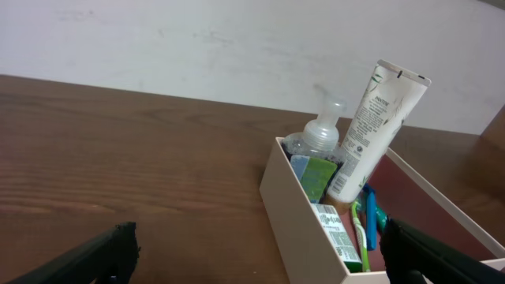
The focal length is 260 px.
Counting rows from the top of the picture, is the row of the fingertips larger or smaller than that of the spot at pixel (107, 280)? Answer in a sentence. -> The row number is smaller for the fingertips.
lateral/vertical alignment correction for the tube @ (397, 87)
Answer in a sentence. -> Lining up the fingers on the tube @ (397, 87) means moving them 16.1 centimeters to the right and 0.2 centimeters up.
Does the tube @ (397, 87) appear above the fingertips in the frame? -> Yes.
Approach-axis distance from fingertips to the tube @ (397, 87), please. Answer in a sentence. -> Only counting the approach direction, the tube @ (397, 87) is forward of the fingertip plane by 21.3 centimeters.
